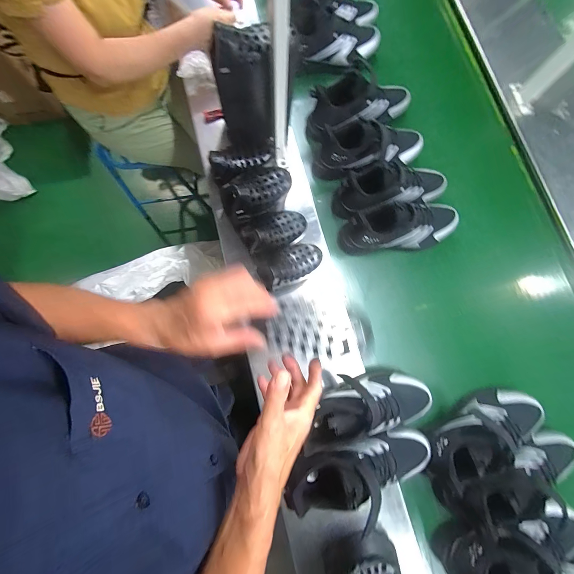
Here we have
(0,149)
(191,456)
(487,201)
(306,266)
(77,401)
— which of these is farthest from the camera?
(0,149)

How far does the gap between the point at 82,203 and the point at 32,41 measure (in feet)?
3.646

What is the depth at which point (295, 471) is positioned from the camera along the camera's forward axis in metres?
0.454

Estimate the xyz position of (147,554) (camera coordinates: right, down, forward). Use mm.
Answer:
(-101, 196, 198)

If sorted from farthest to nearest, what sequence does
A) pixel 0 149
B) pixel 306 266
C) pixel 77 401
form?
pixel 0 149, pixel 306 266, pixel 77 401

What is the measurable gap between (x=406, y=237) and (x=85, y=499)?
2.043 ft

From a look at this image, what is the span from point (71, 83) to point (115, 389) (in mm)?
843

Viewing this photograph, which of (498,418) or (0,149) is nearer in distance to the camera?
(498,418)

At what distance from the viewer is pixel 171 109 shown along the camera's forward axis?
0.828m

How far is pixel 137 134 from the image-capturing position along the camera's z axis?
805 mm

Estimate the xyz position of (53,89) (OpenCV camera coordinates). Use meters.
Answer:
(-0.612, -0.519, 0.712)

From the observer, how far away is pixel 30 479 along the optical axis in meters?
0.162

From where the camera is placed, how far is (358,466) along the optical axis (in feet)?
1.428

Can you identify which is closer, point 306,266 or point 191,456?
point 191,456

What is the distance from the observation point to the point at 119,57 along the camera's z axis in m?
0.586

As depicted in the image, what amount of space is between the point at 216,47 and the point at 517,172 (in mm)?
739

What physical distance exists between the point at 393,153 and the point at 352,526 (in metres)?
0.789

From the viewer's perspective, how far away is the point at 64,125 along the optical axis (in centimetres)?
141.3

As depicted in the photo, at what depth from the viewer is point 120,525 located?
0.190 metres

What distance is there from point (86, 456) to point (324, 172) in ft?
2.161

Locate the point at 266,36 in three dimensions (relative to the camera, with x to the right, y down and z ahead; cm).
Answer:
(-3.3, -41.2, 44.5)

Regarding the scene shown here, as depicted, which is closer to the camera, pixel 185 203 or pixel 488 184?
pixel 488 184

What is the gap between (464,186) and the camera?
68.6 centimetres
